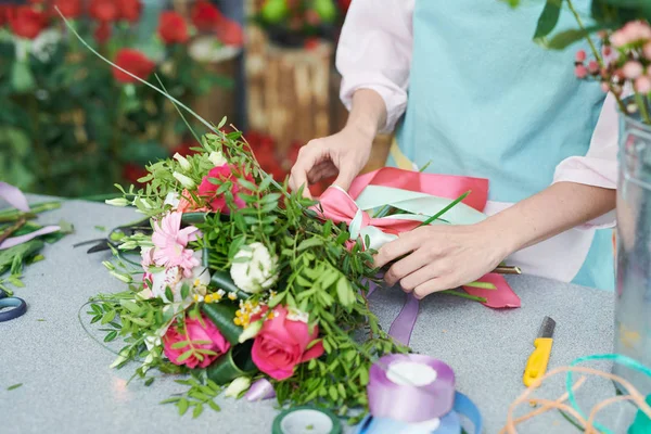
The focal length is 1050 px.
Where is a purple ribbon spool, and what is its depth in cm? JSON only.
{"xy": [410, 394], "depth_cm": 113.0}
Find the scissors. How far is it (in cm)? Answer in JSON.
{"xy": [117, 235], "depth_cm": 153.7}
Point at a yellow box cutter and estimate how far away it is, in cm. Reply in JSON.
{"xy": [539, 353], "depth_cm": 127.7}
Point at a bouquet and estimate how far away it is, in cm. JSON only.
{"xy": [242, 284], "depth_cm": 117.7}
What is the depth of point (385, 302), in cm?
142.2
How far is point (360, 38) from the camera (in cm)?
177.3
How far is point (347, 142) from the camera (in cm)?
157.9
